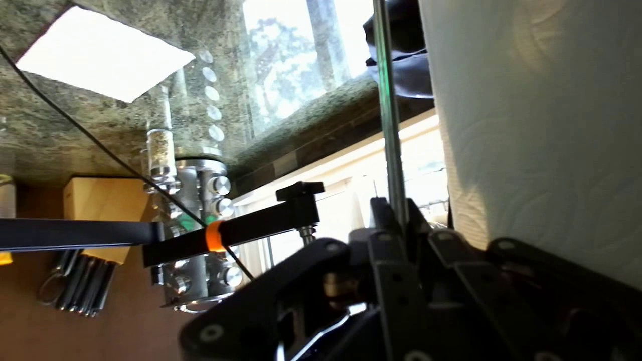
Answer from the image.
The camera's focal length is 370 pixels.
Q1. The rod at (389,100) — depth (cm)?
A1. Approximately 15.4 cm

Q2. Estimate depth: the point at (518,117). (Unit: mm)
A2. Approximately 126 mm

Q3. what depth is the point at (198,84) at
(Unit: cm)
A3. Approximately 58.0 cm

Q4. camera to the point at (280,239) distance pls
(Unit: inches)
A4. Approximately 46.7 in

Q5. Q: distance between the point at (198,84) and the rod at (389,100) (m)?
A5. Approximately 0.496 m

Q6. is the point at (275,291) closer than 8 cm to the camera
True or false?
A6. False

